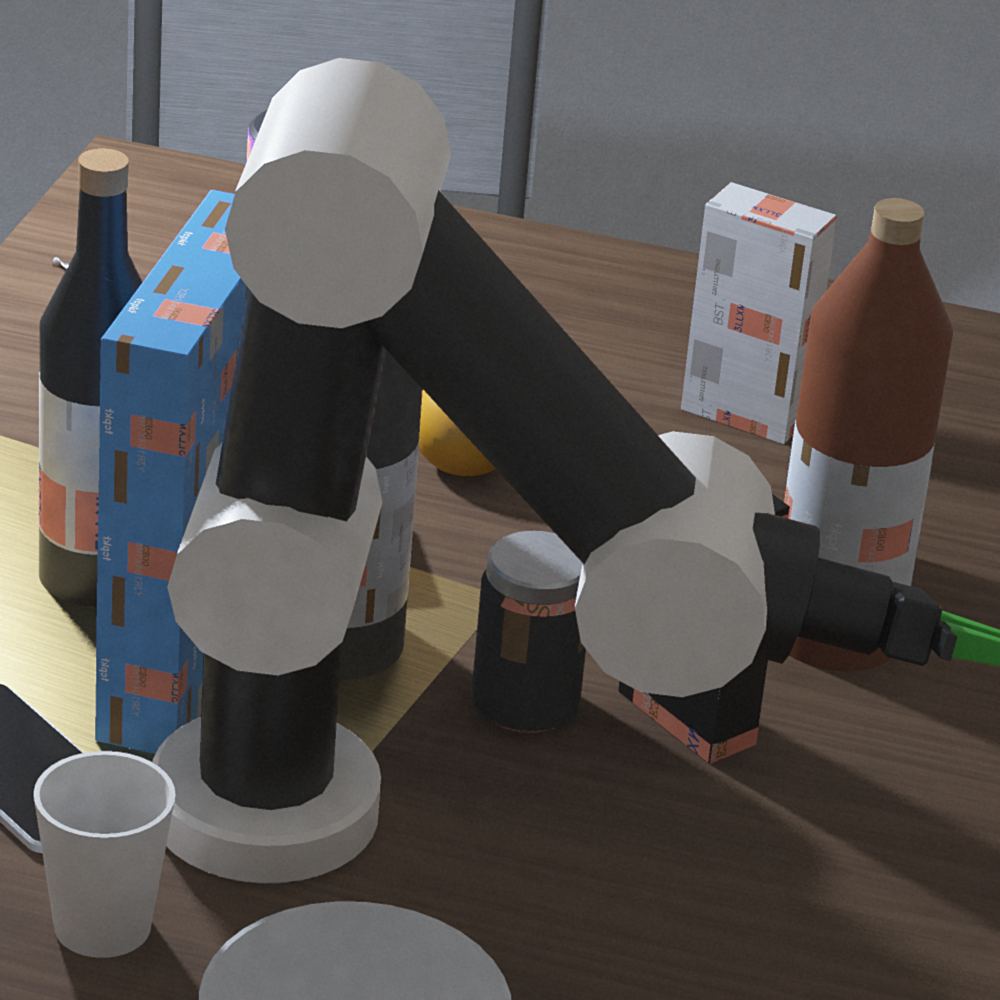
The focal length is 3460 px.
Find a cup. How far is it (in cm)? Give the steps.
Position in the image: (103, 848)
Edges: (75, 951), (112, 752)
Size in the image = √((112 − 75)² + (951 − 752)²) = 202 px
True size ≈ 11.3 cm
Depth = focal length × true size / size in the image = 3460 × 11.3 / 202 = 193.6 cm
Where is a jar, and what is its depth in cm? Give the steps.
Position in the image: (528, 634)
Edges: (523, 732), (540, 531)
Size in the image = √((540 − 523)² + (732 − 531)²) = 202 px
True size ≈ 12.5 cm
Depth = focal length × true size / size in the image = 3460 × 12.5 / 202 = 214.1 cm
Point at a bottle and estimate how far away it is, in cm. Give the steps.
Position in the image: (870, 412)
Edges: (802, 375), (941, 398)
Size in the image = √((941 − 802)² + (398 − 375)²) = 141 px
True size ≈ 8.6 cm
Depth = focal length × true size / size in the image = 3460 × 8.6 / 141 = 211.0 cm
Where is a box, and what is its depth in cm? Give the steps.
Position in the image: (755, 309)
Edges: (740, 429), (773, 196)
Size in the image = √((773 − 740)² + (429 − 196)²) = 235 px
True size ≈ 17.2 cm
Depth = focal length × true size / size in the image = 3460 × 17.2 / 235 = 253.2 cm
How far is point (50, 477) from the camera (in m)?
2.18
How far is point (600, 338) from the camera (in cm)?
255.9
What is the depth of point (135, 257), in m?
2.61
